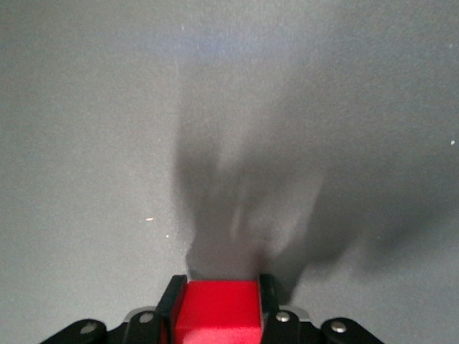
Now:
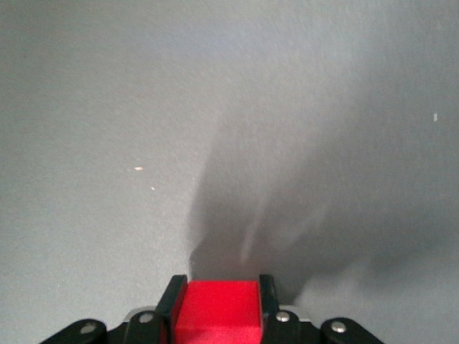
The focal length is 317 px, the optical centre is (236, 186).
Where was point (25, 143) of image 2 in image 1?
[29, 205]
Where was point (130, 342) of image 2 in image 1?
on the gripper
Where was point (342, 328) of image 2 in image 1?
on the gripper
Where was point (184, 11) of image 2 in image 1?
[165, 56]
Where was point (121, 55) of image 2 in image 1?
[107, 110]
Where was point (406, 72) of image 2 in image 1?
[418, 98]
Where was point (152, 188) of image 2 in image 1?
[165, 236]
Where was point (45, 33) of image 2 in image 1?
[22, 96]
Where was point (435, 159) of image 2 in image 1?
[456, 184]
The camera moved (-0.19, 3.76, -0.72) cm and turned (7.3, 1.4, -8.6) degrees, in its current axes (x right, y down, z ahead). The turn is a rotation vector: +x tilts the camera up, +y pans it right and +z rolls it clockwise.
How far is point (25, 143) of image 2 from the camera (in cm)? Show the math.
In image 1: (29, 205)
Lens distortion: small
Without the rotation = (29, 205) rotated by (-7.3, -1.4, 8.6) degrees = (12, 214)
Shift in y = 214 - 143 = 71 px
Pixels from centre = 214 - 186 = 28 px
Depth = (focal length * move down - pixels from centre * move ahead) / shift = (317 * 3.76 - 28 * (-0.72)) / 71 = (1191.92 - (-20.16)) / 71 = 1212.08 / 71 = 17.1 cm
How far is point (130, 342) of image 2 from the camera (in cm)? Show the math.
In image 1: it moves with the camera, so can't triangulate
Depth: about 9.7 cm
